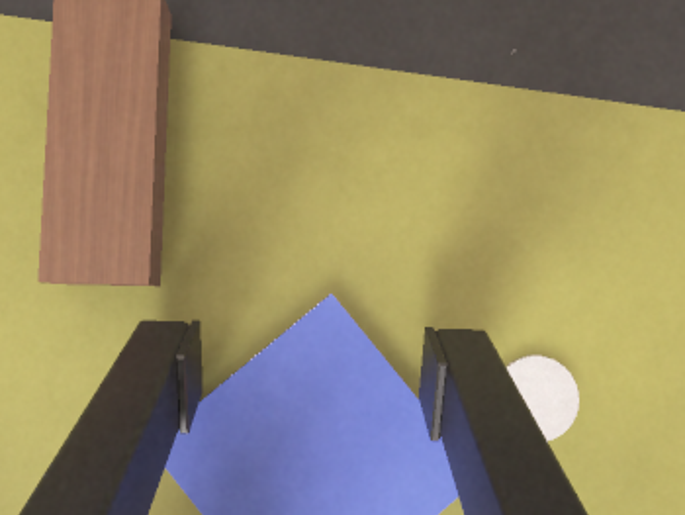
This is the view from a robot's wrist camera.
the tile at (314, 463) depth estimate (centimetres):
16.2
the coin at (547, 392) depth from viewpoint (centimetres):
17.2
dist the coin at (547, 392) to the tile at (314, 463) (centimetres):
6.4
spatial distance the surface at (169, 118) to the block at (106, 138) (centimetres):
2.1
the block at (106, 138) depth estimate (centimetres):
15.4
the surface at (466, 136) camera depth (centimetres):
17.7
